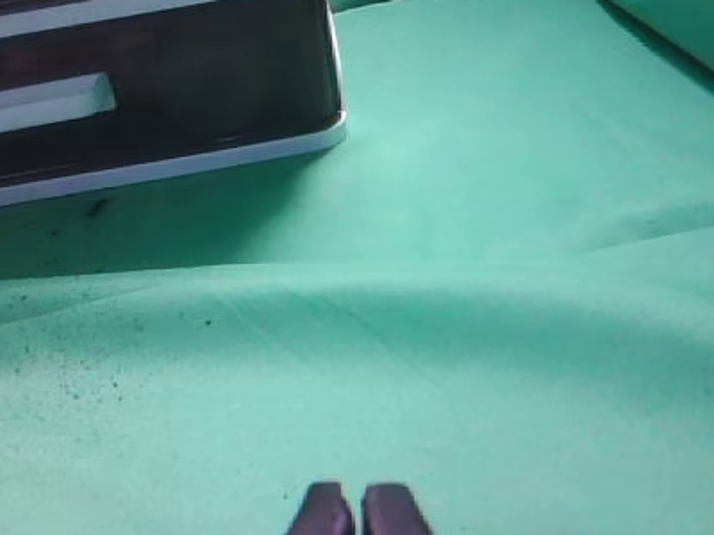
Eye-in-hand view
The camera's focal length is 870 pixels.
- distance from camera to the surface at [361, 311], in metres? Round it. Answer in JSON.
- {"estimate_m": 0.38}
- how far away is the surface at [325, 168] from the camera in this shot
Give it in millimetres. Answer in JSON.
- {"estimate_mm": 485}
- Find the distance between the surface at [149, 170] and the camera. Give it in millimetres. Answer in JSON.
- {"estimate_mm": 501}
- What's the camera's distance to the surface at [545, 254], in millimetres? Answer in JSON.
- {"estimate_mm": 396}
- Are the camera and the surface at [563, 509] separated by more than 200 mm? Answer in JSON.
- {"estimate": true}
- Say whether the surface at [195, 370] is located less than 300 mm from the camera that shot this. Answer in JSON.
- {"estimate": false}
